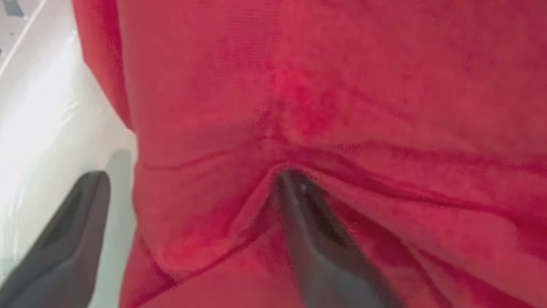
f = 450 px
(1) how far apart the surface at [22, 185] and the surface at [27, 111]
Use millimetres.
Solution: 25 millimetres
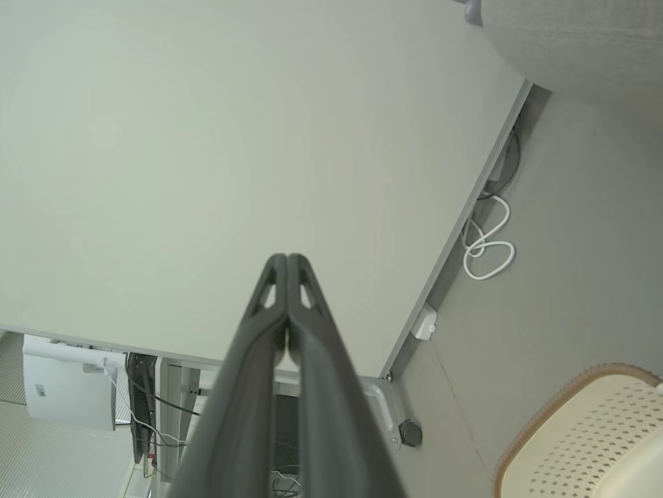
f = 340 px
(2) how far apart the surface at [103, 114] and the surface at [87, 398]
Use millimetres.
Solution: 1153 millimetres
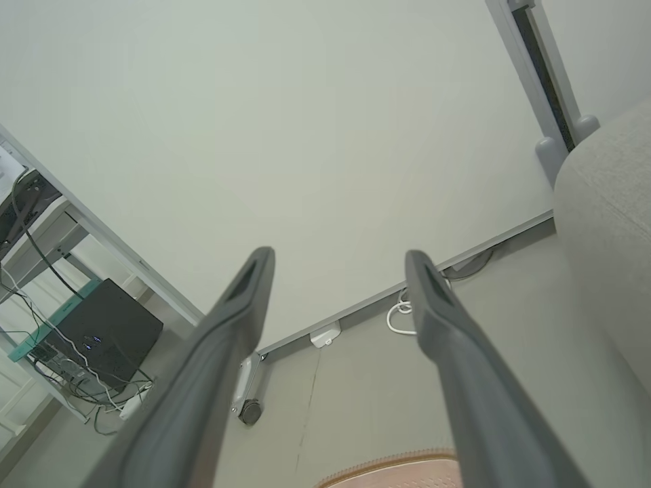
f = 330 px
(3) how far apart the surface at [35, 462] and the surface at [364, 351]
Use millimetres.
Solution: 2102 millimetres
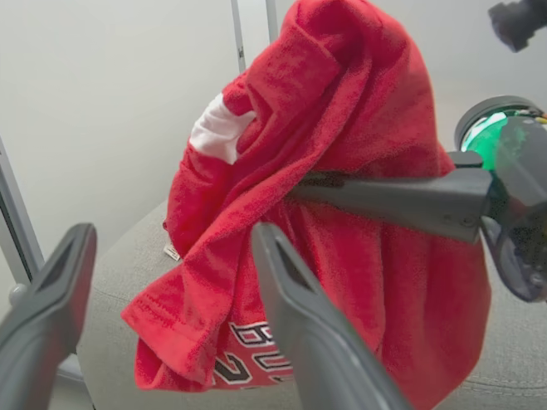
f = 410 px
(4) how far apart the surface at [63, 334] and the surface at [390, 178]
Use millimetres.
Solution: 142 millimetres
